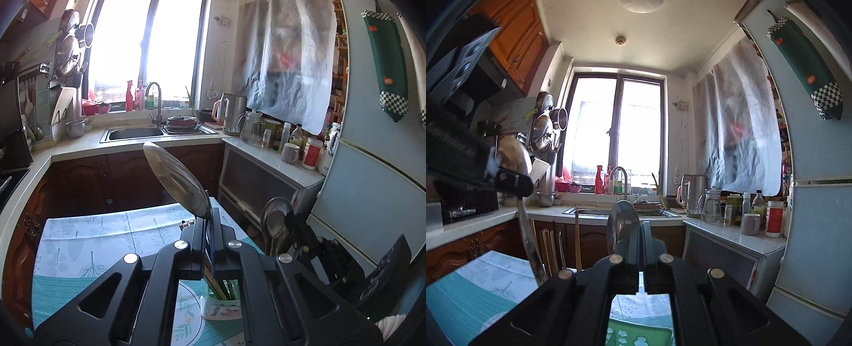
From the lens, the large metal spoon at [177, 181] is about 97 mm away.
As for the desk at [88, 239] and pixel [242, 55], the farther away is pixel [242, 55].
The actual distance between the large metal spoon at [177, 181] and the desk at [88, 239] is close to 479 mm.
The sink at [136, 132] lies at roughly 1060 mm from the camera.
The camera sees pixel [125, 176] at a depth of 863 mm.
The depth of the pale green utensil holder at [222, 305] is 172 mm.
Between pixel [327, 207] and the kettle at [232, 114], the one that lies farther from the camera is the kettle at [232, 114].
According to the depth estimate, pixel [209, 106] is 1502 mm from the camera.
